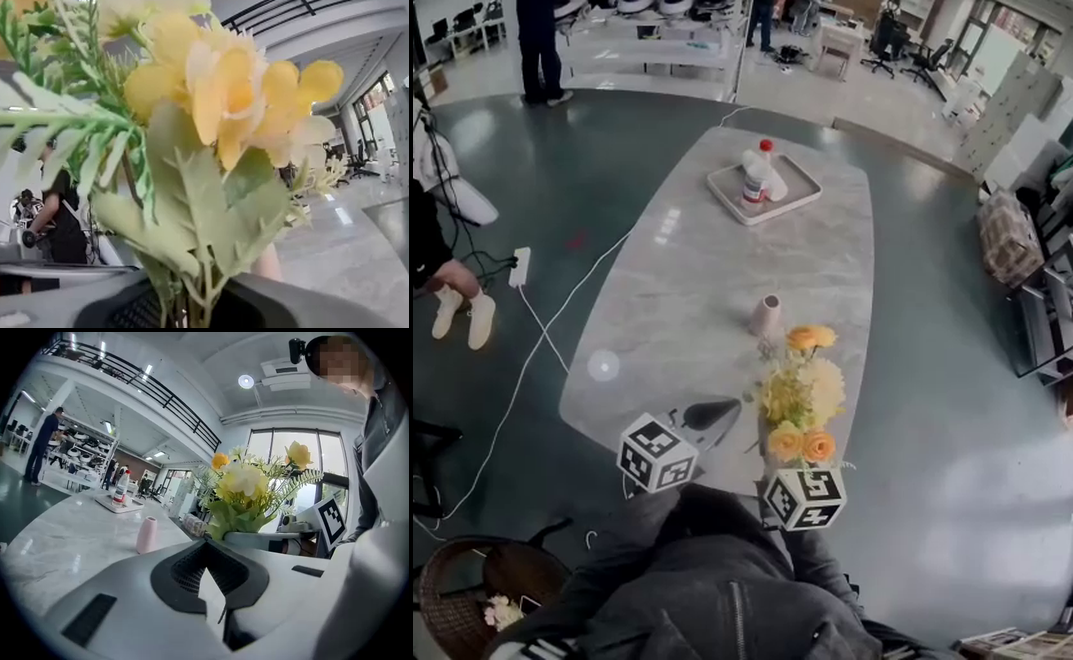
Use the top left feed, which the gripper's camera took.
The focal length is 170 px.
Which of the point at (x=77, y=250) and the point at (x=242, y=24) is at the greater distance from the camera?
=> My answer is the point at (x=242, y=24).
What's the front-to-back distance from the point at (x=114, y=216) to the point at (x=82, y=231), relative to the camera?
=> It's 0.940 m farther away.
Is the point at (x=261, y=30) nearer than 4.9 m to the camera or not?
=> yes
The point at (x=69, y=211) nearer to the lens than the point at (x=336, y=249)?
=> no
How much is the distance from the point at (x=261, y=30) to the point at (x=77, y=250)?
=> Estimated: 3.827 m.
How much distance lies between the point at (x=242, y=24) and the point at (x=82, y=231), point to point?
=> Looks like 3.800 m.
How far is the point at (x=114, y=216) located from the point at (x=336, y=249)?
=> My estimate is 0.520 m.
